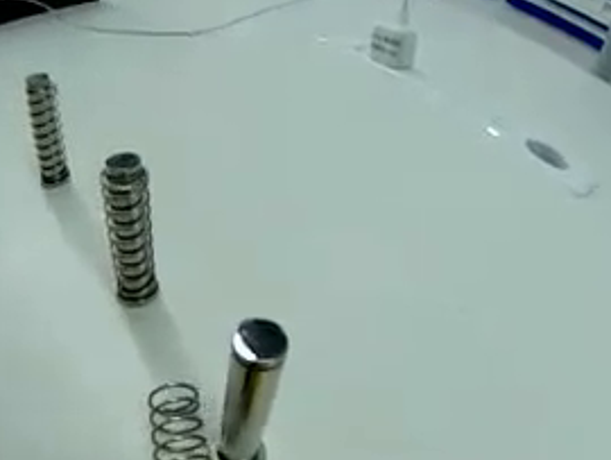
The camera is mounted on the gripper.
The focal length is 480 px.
1. Taking depth into account, what's the distance between the point at 295,118 and the point at 440,139?
A. 10.3 centimetres
B. 6.2 centimetres
C. 3.8 centimetres
A
2. Taking depth into account, what's the distance between the point at 179,386 and the point at 193,384?
0.5 centimetres
3. Taking depth into account, what's the distance between the point at 297,365 and the point at 390,166?
A. 15.4 centimetres
B. 21.7 centimetres
A
